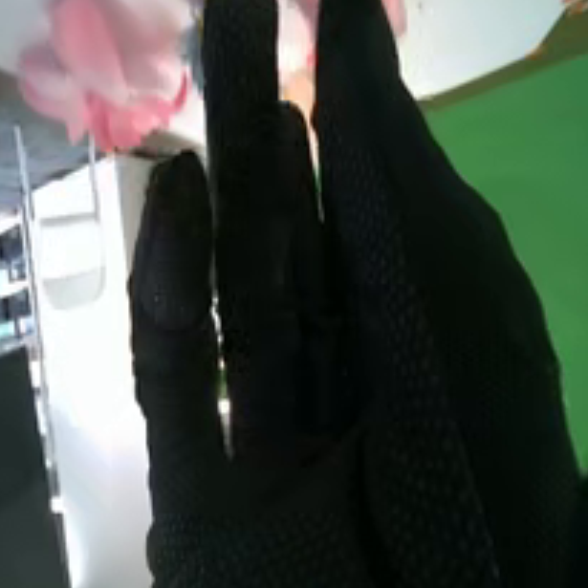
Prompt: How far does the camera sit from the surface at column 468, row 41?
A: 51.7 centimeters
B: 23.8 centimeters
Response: B: 23.8 centimeters

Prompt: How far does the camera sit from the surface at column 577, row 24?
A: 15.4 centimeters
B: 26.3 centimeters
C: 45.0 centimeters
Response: B: 26.3 centimeters

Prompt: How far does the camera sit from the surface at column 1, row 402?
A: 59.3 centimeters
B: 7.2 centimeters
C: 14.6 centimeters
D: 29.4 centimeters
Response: A: 59.3 centimeters

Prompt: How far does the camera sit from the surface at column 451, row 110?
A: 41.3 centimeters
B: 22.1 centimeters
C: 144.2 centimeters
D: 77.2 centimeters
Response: A: 41.3 centimeters

